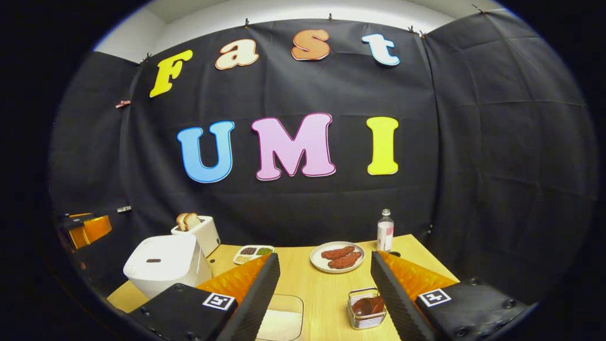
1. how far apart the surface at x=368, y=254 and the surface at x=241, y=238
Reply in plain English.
The segment joining the surface at x=368, y=254 and the surface at x=241, y=238 has a length of 61.5 cm.
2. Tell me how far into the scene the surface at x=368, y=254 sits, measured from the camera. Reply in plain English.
From the lens, the surface at x=368, y=254 is about 62.3 cm away.
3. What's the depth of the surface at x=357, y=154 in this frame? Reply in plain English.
The image puts the surface at x=357, y=154 at a depth of 83.6 cm.
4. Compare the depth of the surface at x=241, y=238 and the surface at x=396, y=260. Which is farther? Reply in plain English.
Of the pair the surface at x=241, y=238 and the surface at x=396, y=260, the one farther out is the surface at x=241, y=238.
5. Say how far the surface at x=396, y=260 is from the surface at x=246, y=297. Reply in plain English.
Measured point to point, the surface at x=396, y=260 and the surface at x=246, y=297 are 10.3 cm apart.
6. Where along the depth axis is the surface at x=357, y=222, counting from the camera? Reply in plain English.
The surface at x=357, y=222 sits 86.0 cm from the camera.
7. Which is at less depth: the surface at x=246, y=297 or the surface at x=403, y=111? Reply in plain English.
From the camera's viewpoint, the closer of the surface at x=246, y=297 and the surface at x=403, y=111 is the surface at x=246, y=297.
